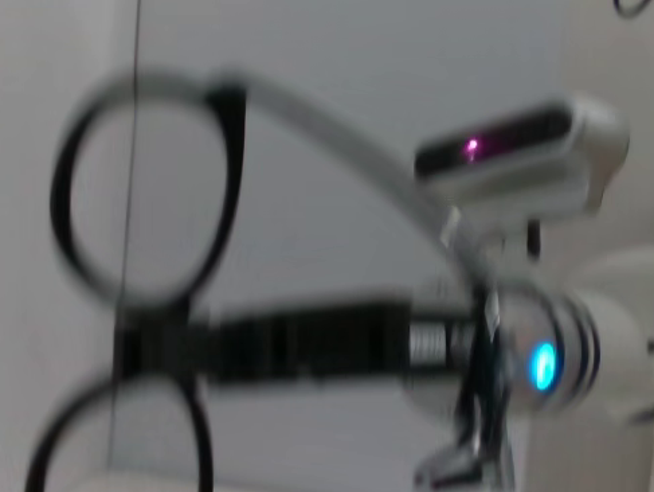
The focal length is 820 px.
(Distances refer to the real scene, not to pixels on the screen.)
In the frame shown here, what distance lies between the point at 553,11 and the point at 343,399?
0.38 metres

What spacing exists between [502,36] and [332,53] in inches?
5.77

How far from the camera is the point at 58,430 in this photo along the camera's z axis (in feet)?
2.29

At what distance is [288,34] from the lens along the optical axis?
721mm

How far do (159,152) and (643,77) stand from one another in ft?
2.80

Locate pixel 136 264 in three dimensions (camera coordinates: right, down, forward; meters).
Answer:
(-0.177, 0.017, 0.766)

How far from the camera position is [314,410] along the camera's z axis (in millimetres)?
741

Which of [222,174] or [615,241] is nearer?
[222,174]

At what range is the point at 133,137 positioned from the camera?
760mm

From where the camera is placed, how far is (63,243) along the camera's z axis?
2.197ft

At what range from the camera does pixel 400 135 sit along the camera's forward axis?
70.5 centimetres

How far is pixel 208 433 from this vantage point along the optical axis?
76.9 centimetres

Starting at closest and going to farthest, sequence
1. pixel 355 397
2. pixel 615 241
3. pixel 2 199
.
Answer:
pixel 2 199 < pixel 355 397 < pixel 615 241

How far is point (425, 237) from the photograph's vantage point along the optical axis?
706 millimetres

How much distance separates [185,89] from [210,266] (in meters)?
0.16

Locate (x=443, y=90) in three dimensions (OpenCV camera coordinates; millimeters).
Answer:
(100, -133, 694)

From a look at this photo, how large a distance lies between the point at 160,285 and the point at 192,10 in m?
0.25

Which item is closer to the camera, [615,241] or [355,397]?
[355,397]

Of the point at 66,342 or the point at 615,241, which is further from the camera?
the point at 615,241

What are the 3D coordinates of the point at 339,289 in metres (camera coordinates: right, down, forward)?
(0.011, 0.039, 0.729)

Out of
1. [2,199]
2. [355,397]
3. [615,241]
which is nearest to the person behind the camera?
[2,199]

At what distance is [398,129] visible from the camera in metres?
0.71

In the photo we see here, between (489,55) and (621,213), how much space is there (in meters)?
0.70
